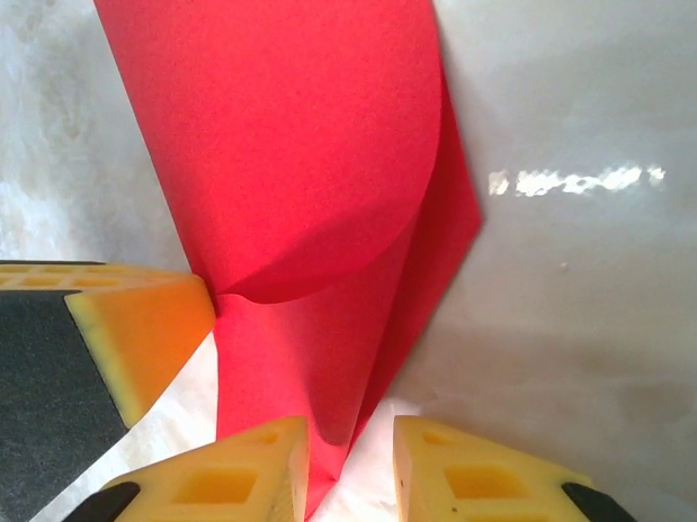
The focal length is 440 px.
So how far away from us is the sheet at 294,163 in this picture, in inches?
About 3.9 in

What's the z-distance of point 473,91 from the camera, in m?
About 0.073 m

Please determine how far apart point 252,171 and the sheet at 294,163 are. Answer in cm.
About 1.4 cm

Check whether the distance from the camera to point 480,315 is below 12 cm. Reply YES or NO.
YES

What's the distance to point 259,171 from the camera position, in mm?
About 106 mm

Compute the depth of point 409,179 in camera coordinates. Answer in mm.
About 82 mm

